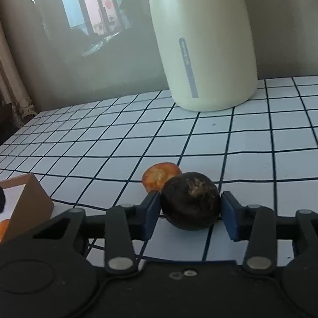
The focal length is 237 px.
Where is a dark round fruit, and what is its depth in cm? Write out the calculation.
Location: (191, 201)
Edge pixels: (186, 172), (194, 230)
Apparent span = √((194 - 186)² + (230 - 172)²) = 59 px
Actual span ≈ 3.5 cm
Distance = focal length · actual span / apparent span = 237 · 3.5 / 59 = 14.1 cm
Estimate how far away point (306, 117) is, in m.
0.253
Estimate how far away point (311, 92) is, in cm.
30.0
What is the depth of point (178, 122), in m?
0.311
